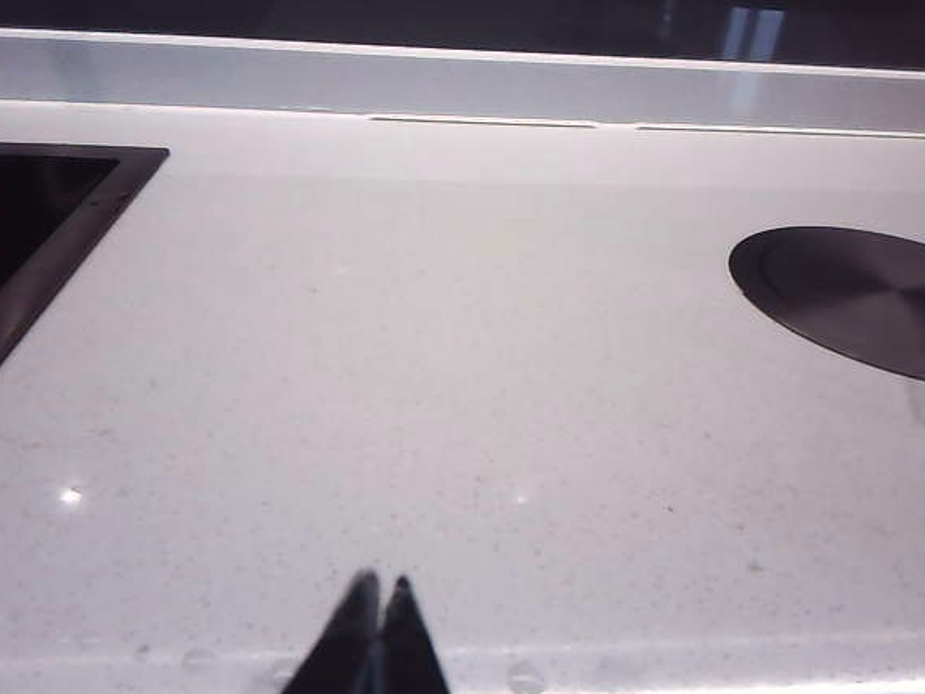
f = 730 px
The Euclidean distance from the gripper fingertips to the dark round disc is 36 centimetres.
